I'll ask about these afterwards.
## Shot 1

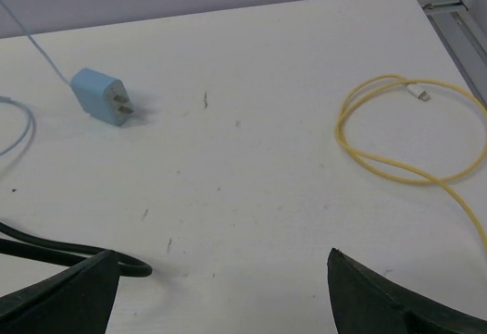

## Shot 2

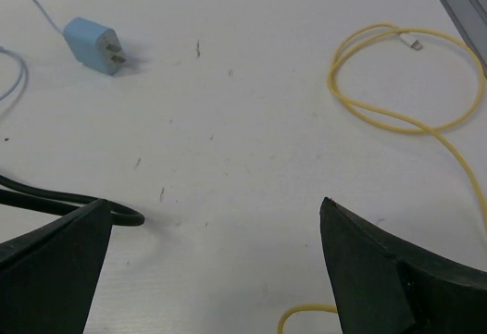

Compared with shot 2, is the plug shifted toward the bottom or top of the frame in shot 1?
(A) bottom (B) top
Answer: (A)
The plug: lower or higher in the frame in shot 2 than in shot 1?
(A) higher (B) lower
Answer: (A)
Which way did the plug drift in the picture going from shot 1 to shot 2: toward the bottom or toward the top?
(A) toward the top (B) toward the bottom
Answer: (A)
